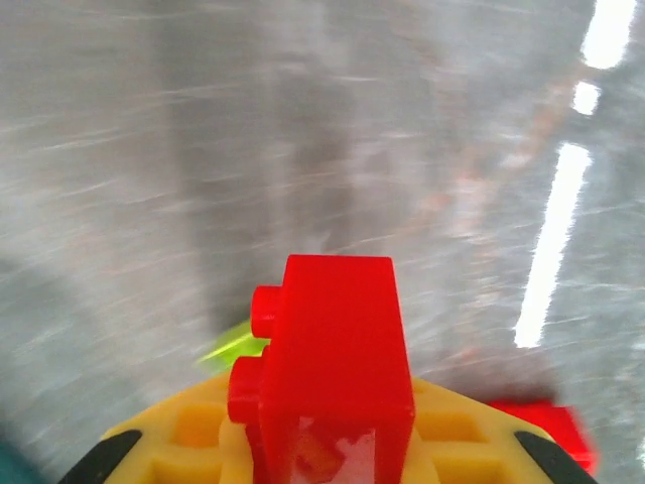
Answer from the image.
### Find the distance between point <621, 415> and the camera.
14.3 cm

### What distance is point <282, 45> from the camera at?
9.9 cm

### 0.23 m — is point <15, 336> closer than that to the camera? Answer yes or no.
yes

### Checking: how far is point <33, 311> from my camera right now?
15.6 cm

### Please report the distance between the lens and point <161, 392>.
17.0 cm

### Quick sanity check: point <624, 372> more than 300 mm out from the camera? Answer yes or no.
no

